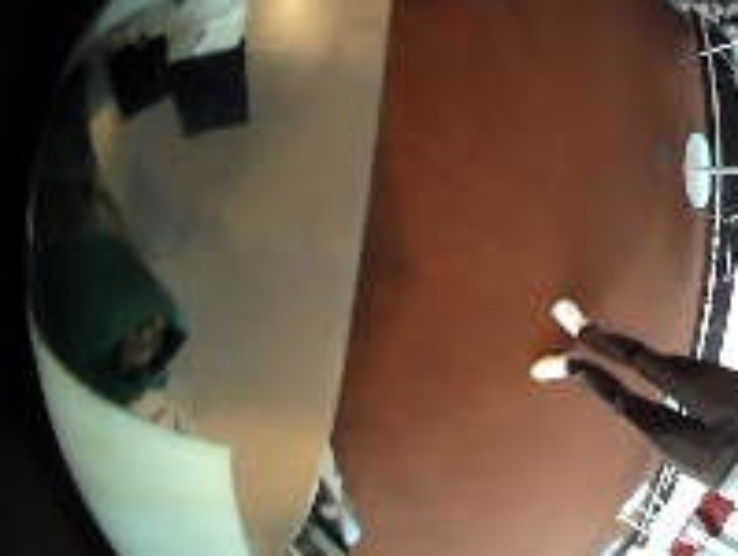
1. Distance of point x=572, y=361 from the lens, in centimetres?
About 95.1 cm
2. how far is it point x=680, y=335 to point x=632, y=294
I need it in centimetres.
About 98.8 cm
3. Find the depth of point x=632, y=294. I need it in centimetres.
About 104.6 cm
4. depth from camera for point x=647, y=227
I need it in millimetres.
About 964 mm
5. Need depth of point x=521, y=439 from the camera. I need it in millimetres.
About 1154 mm
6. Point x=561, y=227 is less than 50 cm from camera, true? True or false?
False
